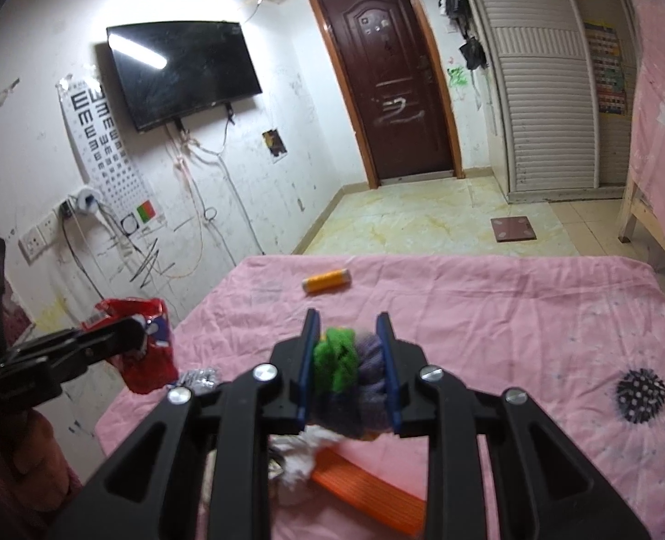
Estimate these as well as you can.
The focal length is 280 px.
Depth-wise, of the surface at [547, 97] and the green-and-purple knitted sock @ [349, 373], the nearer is the green-and-purple knitted sock @ [349, 373].
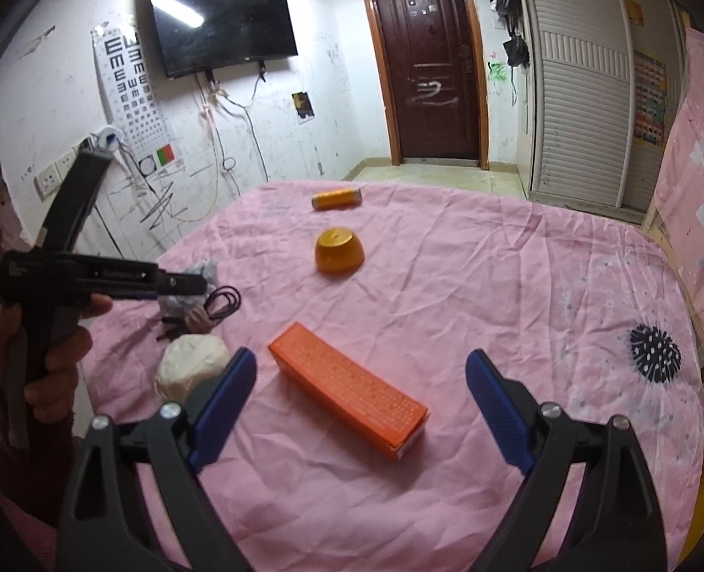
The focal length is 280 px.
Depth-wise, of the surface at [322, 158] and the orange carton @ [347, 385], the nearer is the orange carton @ [347, 385].
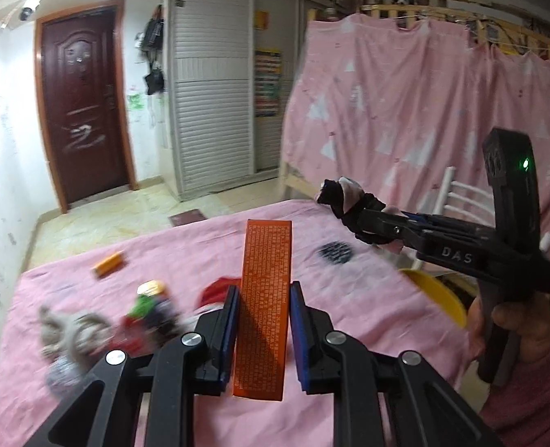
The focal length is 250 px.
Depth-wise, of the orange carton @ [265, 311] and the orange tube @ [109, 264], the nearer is the orange carton.
